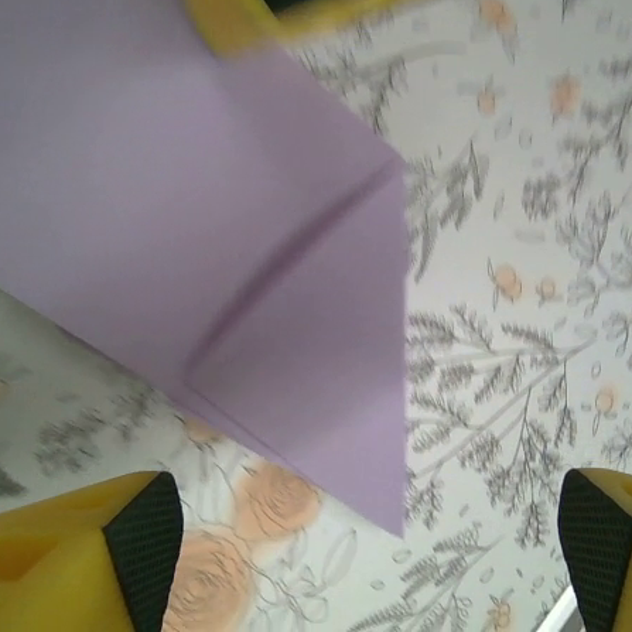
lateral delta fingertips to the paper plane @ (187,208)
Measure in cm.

left by 6.1 cm

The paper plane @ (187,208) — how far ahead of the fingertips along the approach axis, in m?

0.113 m

